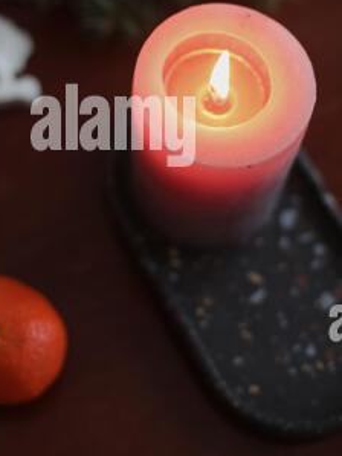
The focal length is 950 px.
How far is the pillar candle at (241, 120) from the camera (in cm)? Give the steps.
Opposite edges: (223, 4), (223, 244)
Actual size: about 13.8 cm
Size in the image = 244 - 4 = 240 px
Distance from the camera = focal length * actual size / size in the image = 950 * 13.8 / 240 = 54.6 cm
